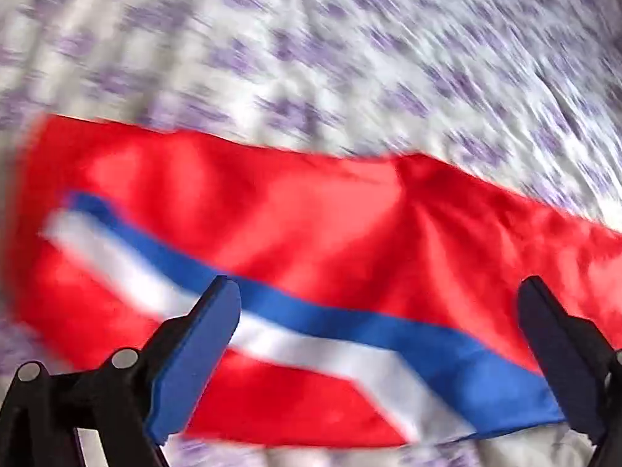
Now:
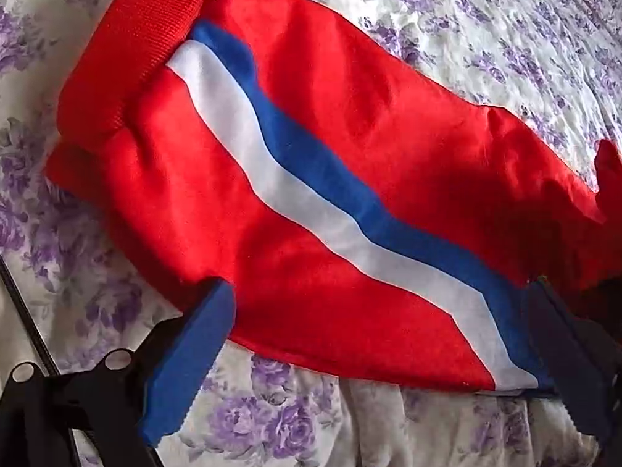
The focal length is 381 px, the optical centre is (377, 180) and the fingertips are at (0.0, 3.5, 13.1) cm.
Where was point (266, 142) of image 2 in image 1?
[145, 271]
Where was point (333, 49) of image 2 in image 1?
[197, 169]
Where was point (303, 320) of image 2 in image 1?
[213, 404]
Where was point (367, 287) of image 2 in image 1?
[265, 370]
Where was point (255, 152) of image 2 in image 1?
[137, 281]
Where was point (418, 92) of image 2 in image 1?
[294, 177]
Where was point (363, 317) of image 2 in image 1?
[266, 395]
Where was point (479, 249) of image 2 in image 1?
[390, 307]
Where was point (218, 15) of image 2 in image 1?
[78, 181]
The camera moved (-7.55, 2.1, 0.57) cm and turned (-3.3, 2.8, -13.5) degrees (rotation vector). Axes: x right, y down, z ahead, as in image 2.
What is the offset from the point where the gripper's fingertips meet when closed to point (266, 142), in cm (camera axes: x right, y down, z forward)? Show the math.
Match in image 1: (145, 271)
Lens distortion: too large to triangulate
Depth: about 13.8 cm
Right of the camera: about -4.2 cm
Down from the camera: about -1.4 cm
From the fingertips = (right, down, depth) - fingertips = (-4.2, -1.4, 13.8) - (0.0, 3.5, 13.1) = (-4.2, -4.9, 0.7) cm
If I closed now, would that point be between the fingertips? no
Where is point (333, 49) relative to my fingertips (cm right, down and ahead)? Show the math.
Match in image 1: (197, 169)
Lens distortion: too large to triangulate
Depth: about 16.3 cm
Right of the camera: about -2.0 cm
Down from the camera: about -5.9 cm
From the fingertips = (right, down, depth) - fingertips = (-2.0, -5.9, 16.3) - (0.0, 3.5, 13.1) = (-2.0, -9.4, 3.2) cm
If I closed now, would that point be between the fingertips? no
